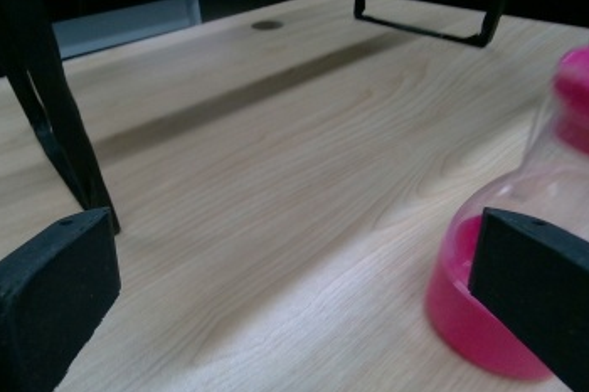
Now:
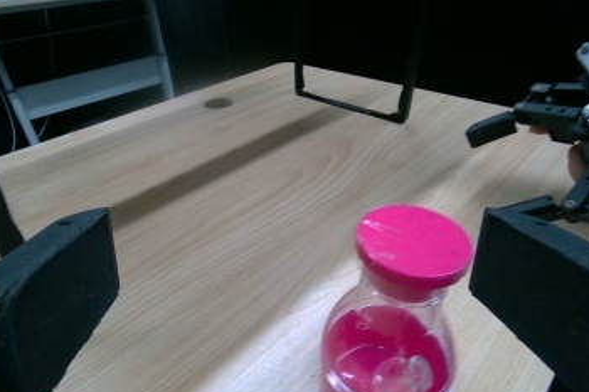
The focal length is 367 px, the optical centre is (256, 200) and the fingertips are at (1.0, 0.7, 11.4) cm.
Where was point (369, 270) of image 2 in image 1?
out of view
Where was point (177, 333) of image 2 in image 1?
[246, 243]
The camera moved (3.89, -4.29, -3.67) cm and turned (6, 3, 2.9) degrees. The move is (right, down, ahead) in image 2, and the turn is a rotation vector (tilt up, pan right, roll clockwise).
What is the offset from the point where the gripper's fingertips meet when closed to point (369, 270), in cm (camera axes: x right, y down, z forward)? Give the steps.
Match in image 1: out of view, so can't triangulate
Depth ≈ 13.9 cm
Right of the camera = (x - centre x) × depth / focal length = (369 - 256) × 13.9 / 367 = 4.3 cm
Down from the camera = (y - centre y) × depth / focal length = (270 - 200) × 13.9 / 367 = 2.7 cm
From the fingertips = (right, down, depth) - fingertips = (4.3, 2.7, 13.9) - (1.0, 0.7, 11.4) = (3.3, 2.0, 2.5) cm
Between the fingers? no
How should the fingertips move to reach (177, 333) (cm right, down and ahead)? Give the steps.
Match in image 1: (246, 243)
Lens distortion: small
Without the rotation = (246, 243) rotated by (-6, -3, -2.9) degrees = (230, 284)
Parallax in x = 230 - 177 = 53 px
Pixels from centre = 230 - 256 = -26 px
Depth = (focal length × move right - pixels from centre × move ahead) / parallax = (367 × 3.89 - (-26) × (-3.67)) / 53 = (1427.63 - 95.42) / 53 = 1332.21 / 53 = 25.1 cm
Right of the camera = (x - centre x) × depth / focal length = (177 - 256) × 25.1 / 367 = -5.4 cm
Down from the camera = (y - centre y) × depth / focal length = (333 - 200) × 25.1 / 367 = 9.1 cm
From the fingertips = (right, down, depth) - fingertips = (-5.4, 9.1, 25.1) - (1.0, 0.7, 11.4) = (-6.4, 8.4, 13.7) cm
Between the fingers? no
